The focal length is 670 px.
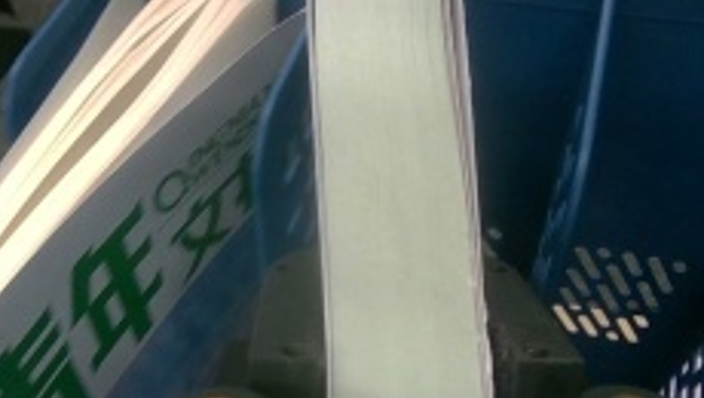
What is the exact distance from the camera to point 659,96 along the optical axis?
0.229m

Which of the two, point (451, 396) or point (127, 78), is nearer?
point (451, 396)

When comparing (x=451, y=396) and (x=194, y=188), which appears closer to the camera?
(x=451, y=396)

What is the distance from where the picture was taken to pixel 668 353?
35.1 cm

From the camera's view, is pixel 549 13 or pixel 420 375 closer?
pixel 420 375

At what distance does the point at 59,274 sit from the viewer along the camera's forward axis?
0.610 feet

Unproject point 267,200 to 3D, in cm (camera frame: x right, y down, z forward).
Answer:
(-2.4, 0.1, 19.1)

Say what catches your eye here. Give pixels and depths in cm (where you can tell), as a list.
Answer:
- blue-covered book (396, 292)
- white book (56, 335): 19.3 cm

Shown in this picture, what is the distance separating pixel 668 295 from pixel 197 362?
22.0 centimetres

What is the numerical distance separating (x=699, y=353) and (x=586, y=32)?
17.8 cm

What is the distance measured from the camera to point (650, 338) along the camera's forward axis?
0.351 meters

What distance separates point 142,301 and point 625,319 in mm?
246

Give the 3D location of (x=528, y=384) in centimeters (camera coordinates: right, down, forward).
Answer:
(2.0, 2.1, 7.6)

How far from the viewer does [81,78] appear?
0.215m

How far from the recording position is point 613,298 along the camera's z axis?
33.3cm

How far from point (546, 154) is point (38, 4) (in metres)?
1.813

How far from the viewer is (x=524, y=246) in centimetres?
31.3

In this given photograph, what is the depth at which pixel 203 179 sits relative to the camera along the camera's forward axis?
0.741 feet
